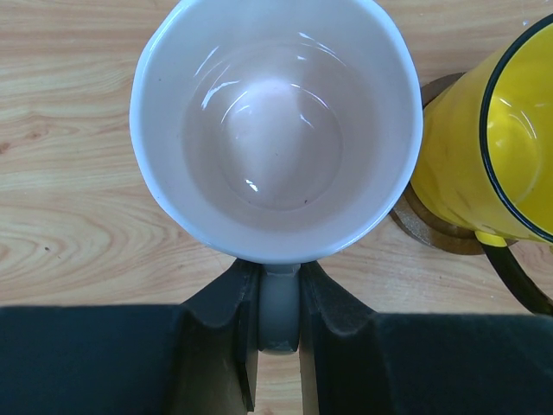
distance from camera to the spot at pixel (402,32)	21 cm
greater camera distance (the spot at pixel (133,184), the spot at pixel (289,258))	the spot at pixel (133,184)
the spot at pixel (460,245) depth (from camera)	20 cm
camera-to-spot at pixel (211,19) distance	10 cm
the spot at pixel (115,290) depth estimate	21 cm
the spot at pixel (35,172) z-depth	21 cm
